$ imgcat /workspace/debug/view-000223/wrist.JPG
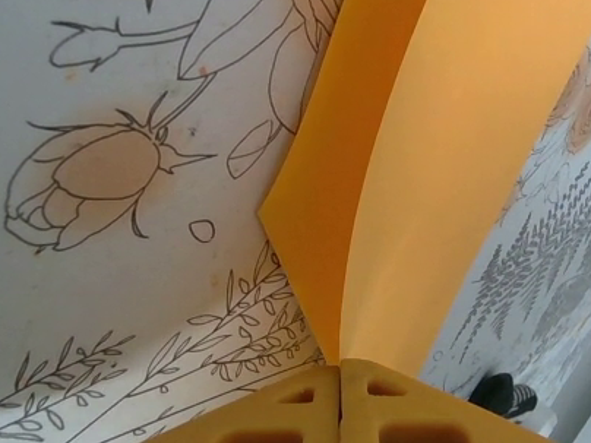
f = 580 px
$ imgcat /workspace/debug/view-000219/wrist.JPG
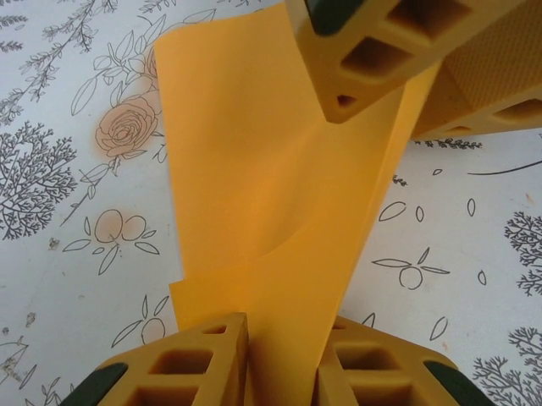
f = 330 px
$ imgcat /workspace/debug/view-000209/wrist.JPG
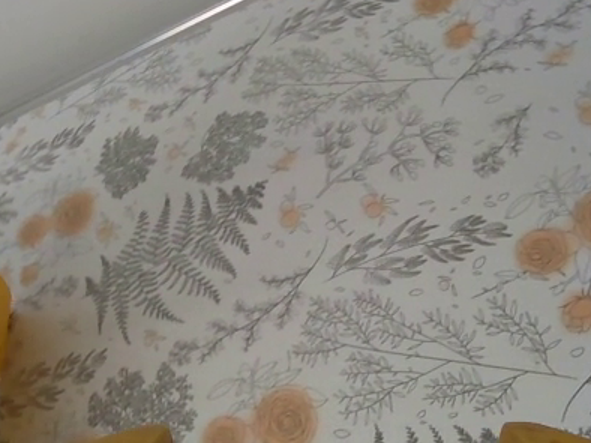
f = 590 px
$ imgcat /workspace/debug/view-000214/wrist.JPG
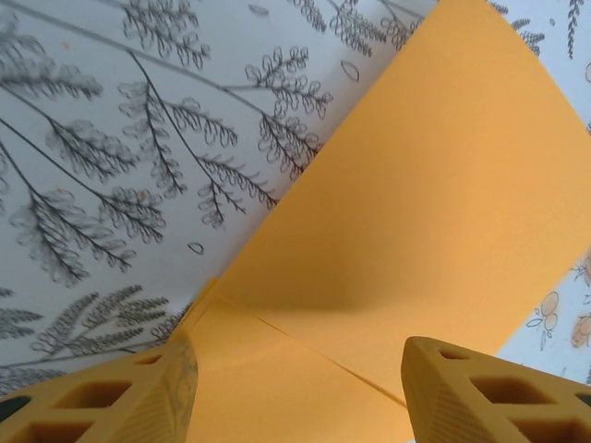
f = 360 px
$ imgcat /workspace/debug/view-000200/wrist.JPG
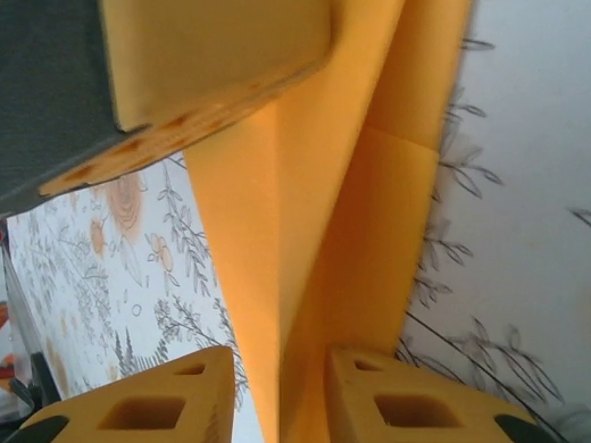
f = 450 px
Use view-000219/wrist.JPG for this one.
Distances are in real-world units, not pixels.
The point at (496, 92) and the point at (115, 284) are 0.12 m apart.
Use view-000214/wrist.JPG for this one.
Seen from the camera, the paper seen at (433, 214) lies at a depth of 0.11 m.
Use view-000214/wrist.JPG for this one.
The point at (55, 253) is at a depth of 0.08 m.
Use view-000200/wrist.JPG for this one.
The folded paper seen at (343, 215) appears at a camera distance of 0.09 m.
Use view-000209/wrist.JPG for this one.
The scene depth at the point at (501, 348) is 0.31 m.
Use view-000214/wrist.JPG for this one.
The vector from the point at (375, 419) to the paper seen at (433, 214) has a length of 0.07 m.
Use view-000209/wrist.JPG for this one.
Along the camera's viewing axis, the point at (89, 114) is 0.52 m out.
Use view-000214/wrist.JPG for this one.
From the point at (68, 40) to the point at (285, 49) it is 0.05 m.
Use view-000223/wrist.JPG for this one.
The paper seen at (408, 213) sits 0.11 m from the camera.
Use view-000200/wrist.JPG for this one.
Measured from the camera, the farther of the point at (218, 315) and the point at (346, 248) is the point at (218, 315).
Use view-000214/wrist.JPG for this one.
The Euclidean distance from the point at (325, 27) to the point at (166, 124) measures 0.05 m.
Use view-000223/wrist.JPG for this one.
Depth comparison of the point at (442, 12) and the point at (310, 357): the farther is the point at (310, 357).
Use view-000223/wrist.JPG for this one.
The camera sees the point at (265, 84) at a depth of 0.08 m.
